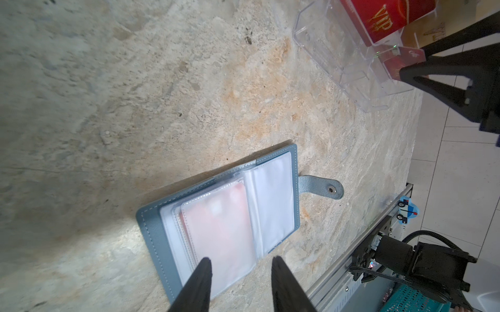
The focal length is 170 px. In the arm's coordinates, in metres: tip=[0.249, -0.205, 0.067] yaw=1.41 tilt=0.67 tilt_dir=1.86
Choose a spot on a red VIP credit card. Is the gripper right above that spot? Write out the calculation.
Red VIP credit card: at (384, 15)
Where the gripper would land: (202, 227)
Gap right in the picture ~ 0.176 m
Gap up in the picture ~ 0.169 m
Picture right, in the arm's axes = (cos(yaw), sin(yaw)) = (cos(1.41), sin(1.41)) = (0.160, 0.987)
Picture up, in the arm's axes = (-sin(yaw), cos(yaw)) = (-0.987, 0.160)
Move = gap right * picture right + gap up * picture up = 0.176 * (0.160, 0.987) + 0.169 * (-0.987, 0.160) = (-0.139, 0.201) m
New position = tip + move = (0.249, -0.205) + (-0.139, 0.201) = (0.110, -0.004) m
Distance to move = sqrt((-0.139)**2 + 0.201**2) = 0.244 m
Lined up (within 0.02 m)? 0.244 >= 0.02, so no
